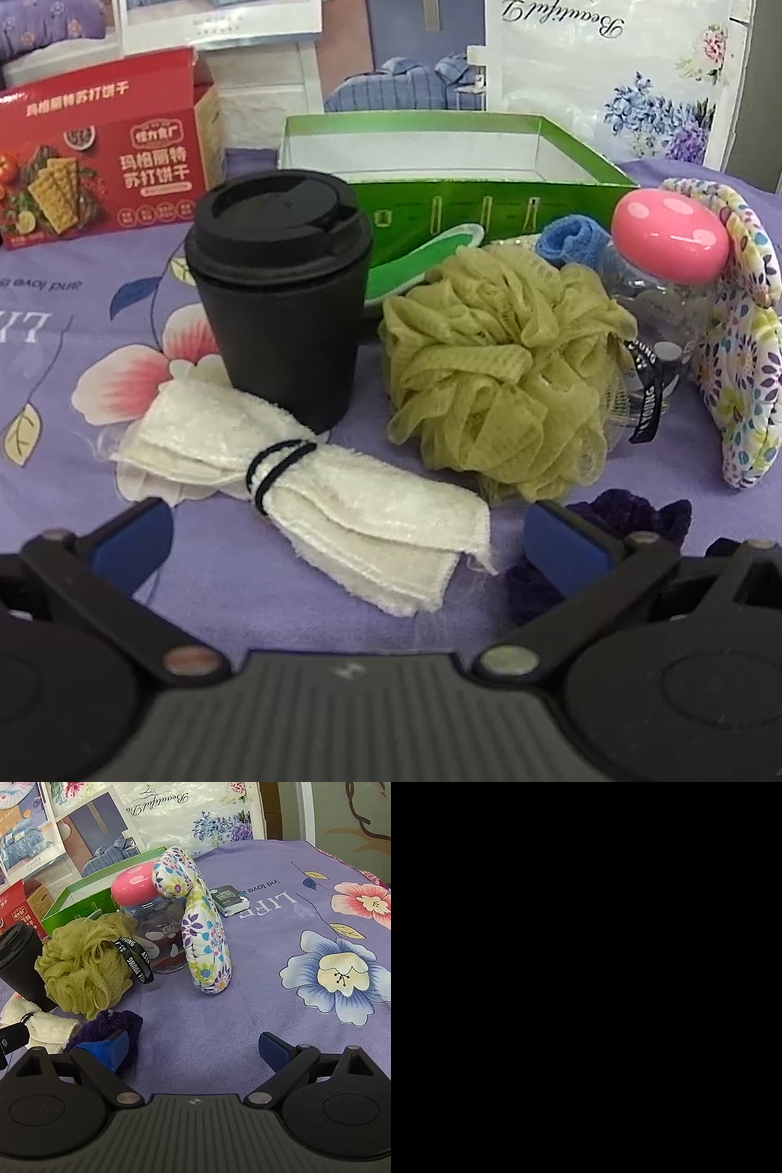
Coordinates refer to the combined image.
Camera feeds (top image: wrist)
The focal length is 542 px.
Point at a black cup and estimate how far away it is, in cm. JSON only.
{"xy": [281, 297], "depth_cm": 21.4}
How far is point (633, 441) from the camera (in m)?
0.248
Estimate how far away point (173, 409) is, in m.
0.253
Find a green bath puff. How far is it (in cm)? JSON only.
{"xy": [497, 369], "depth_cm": 20.9}
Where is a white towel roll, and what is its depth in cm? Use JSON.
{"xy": [315, 488], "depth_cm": 22.3}
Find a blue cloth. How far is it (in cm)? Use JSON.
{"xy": [570, 242], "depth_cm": 29.3}
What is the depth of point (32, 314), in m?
0.374
